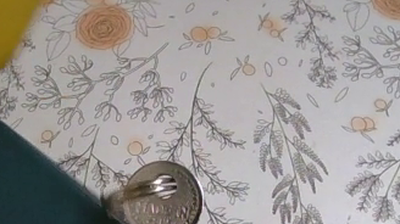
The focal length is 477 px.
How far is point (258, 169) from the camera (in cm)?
27.0
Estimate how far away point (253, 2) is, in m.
0.327
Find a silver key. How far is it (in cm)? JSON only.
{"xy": [161, 207], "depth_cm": 9.6}
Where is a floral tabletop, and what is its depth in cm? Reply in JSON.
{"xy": [334, 97], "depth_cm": 28.8}
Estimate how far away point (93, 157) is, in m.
0.281
